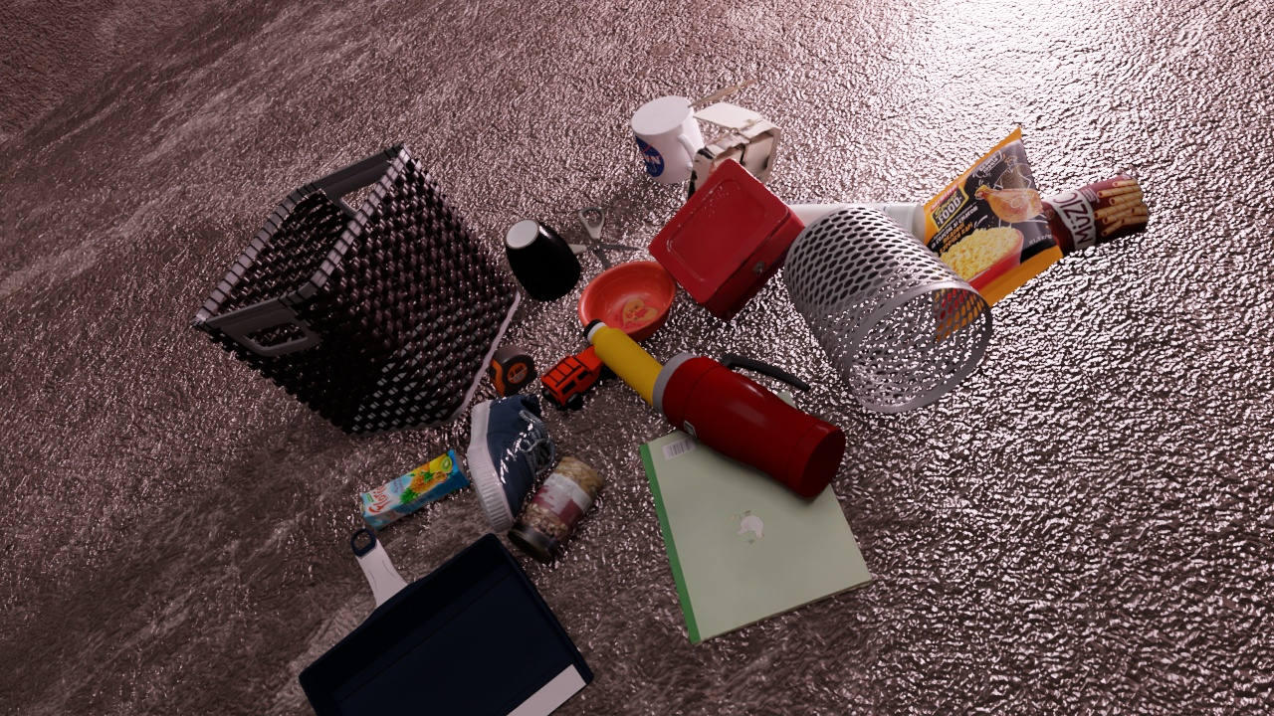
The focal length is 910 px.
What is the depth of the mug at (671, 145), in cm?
132.3
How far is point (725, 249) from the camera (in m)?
1.06
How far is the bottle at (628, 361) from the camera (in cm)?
106.8
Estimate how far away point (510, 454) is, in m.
0.97
